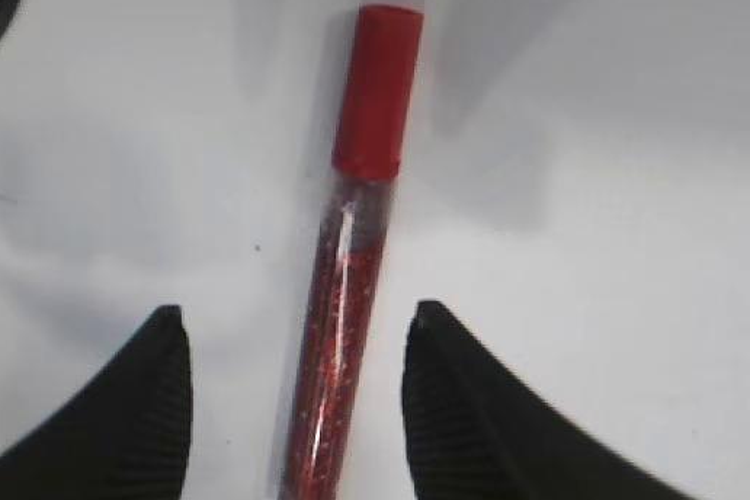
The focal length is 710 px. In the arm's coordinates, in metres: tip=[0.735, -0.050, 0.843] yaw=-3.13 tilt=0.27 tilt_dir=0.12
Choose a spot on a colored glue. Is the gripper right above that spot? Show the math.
Colored glue: at (356, 287)
Where the gripper would land: (331, 227)
Error right in the image ≈ 0.006 m
Error up in the image ≈ -0.013 m
Image right, in the arm's axes = (cos(yaw), sin(yaw)) = (cos(-3.13), sin(-3.13)) = (-1.000, -0.012)
Image up, in the arm's axes = (-sin(yaw), cos(yaw)) = (0.012, -1.000)
Move = error right × image right + error up × image up = 0.006 × (-1.000, -0.012) + (-0.013) × (0.012, -1.000) = (-0.006, 0.013) m
Target = tip + move = (0.735, -0.050) + (-0.006, 0.013) = (0.729, -0.037) m
Distance to move = √((-0.006)² + 0.013²) = 0.014 m
Lined up (within 0.02 m)? 0.014 < 0.02, so yes
